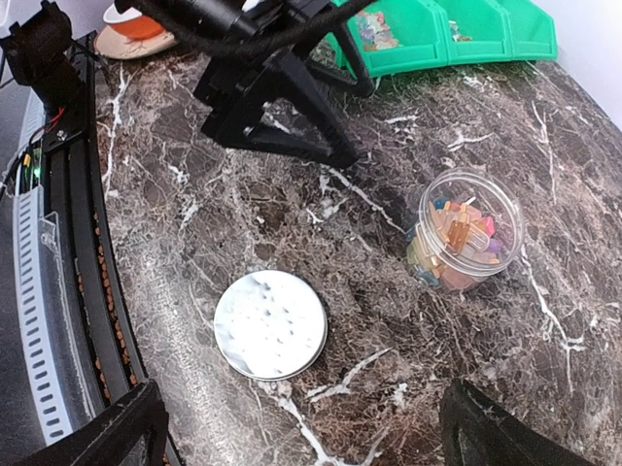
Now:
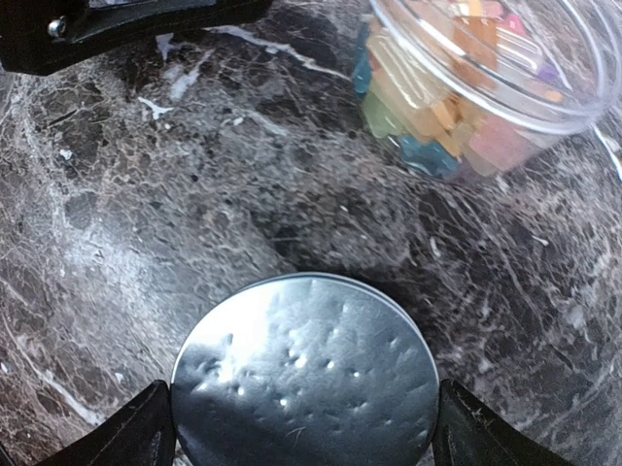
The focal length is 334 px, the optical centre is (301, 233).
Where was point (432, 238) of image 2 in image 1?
[421, 312]
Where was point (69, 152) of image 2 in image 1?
[262, 220]
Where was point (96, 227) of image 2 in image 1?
[272, 262]
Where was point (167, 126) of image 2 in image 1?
[319, 229]
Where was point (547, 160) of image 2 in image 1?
[492, 291]
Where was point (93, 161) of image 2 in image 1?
[277, 230]
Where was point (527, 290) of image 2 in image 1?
[462, 349]
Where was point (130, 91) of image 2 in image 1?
[303, 203]
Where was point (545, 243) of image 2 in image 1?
[478, 330]
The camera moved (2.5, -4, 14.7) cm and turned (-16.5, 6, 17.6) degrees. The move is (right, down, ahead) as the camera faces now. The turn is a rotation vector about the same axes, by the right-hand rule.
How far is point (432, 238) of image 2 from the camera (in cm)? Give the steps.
Match in image 1: (421, 312)
Lens distortion: too large to triangulate
Estimated depth ≈ 11.2 cm
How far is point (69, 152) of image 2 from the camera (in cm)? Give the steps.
Match in image 1: (262, 220)
Lens distortion: too large to triangulate
Estimated depth ≈ 11.7 cm
